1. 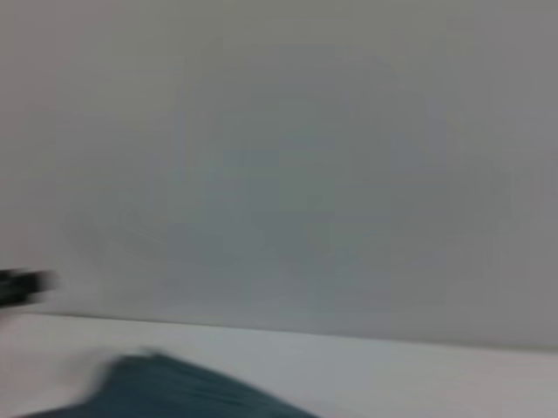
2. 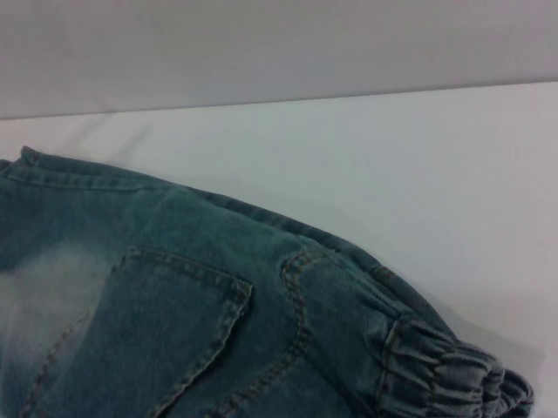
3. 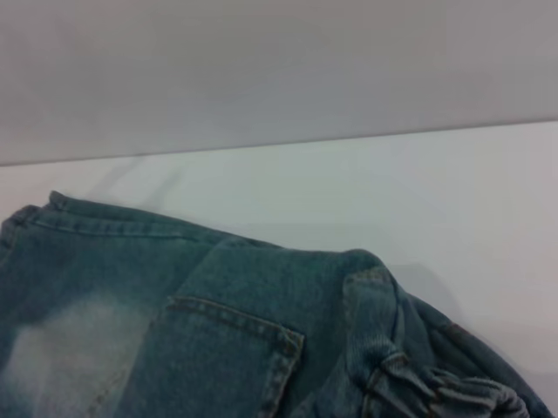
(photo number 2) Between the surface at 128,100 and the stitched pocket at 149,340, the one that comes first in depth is the stitched pocket at 149,340.
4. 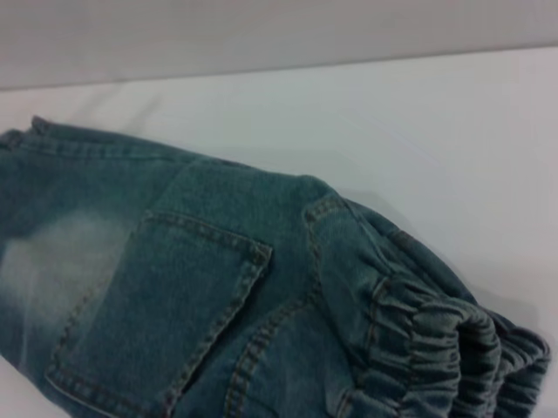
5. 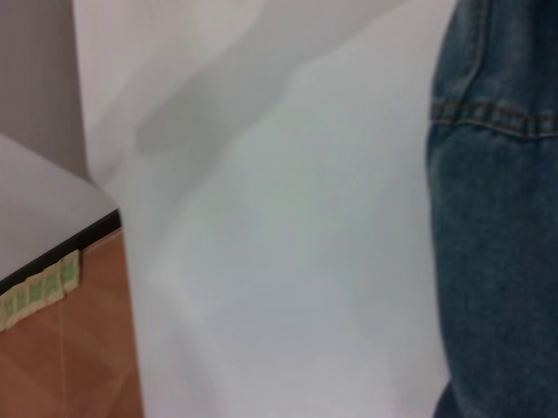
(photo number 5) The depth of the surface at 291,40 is 35.0 cm.
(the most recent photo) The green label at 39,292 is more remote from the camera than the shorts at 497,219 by 126.6 cm.
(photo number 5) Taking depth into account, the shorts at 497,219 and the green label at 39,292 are 150.9 cm apart.
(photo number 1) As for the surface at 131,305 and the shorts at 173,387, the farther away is the surface at 131,305.
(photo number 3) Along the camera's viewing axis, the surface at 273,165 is 40.7 cm out.
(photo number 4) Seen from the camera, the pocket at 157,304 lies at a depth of 30.6 cm.
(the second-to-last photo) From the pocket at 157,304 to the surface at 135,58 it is 26.5 cm.
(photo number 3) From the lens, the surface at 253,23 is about 33.3 cm away.
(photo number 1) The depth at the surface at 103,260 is 65.0 cm.
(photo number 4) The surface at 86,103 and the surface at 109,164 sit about 14.1 cm from each other.
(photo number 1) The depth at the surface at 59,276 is 72.2 cm.
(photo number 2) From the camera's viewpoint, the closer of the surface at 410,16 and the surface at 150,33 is the surface at 410,16.
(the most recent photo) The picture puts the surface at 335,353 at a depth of 25.6 cm.
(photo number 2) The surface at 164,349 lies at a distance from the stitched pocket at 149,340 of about 1.2 cm.
